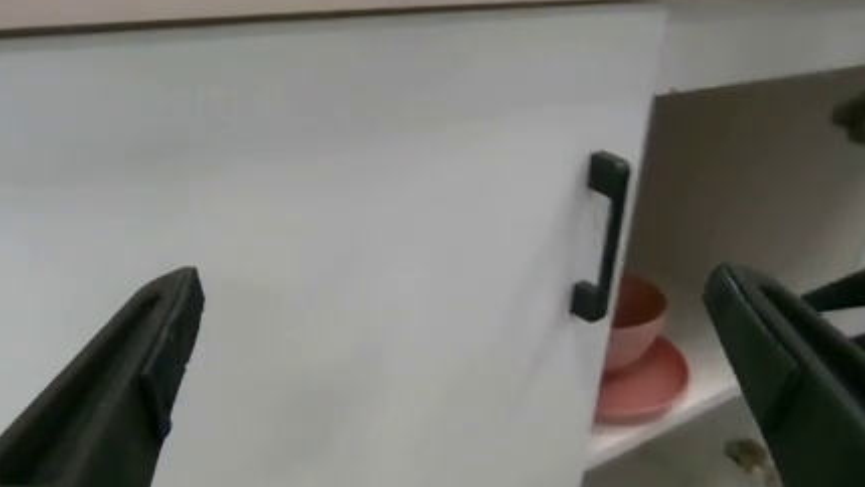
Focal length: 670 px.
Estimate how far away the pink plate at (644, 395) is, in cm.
63.4
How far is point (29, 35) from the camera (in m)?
0.199
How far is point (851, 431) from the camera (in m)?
0.089
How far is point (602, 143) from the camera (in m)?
0.356
